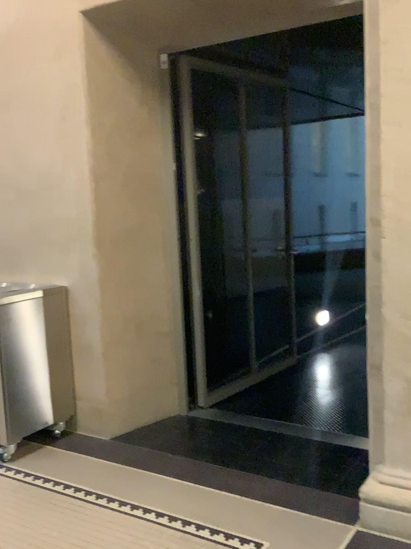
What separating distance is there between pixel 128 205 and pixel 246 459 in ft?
5.73

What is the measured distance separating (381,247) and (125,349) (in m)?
1.96

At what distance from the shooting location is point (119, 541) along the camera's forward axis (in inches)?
108

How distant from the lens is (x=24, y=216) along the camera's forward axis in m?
4.20

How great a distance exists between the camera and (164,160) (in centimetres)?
412

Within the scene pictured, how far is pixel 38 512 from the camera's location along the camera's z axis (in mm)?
3029

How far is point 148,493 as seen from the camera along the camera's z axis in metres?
3.20

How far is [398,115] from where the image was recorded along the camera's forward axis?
8.31 ft

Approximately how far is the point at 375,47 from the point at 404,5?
200mm

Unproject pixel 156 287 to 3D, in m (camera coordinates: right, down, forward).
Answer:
(-0.34, 0.09, 4.14)

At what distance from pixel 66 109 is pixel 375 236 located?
2185 mm

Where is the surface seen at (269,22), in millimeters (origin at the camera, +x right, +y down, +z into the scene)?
(370, -1464, 3467)

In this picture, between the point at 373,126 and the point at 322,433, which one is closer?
the point at 373,126

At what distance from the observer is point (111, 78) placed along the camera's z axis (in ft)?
12.4

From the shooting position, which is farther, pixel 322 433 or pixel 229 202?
pixel 229 202

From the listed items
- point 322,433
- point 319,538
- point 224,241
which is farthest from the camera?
point 224,241

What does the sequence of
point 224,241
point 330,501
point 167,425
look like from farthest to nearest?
point 224,241
point 167,425
point 330,501

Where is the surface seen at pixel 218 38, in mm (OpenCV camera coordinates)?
(82, -1486, 3779)

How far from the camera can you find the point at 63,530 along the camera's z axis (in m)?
2.86

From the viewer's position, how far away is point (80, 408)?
4.08m

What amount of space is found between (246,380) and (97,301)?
1.57m

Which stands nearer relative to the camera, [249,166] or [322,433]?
[322,433]

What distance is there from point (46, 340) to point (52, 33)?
1972 mm
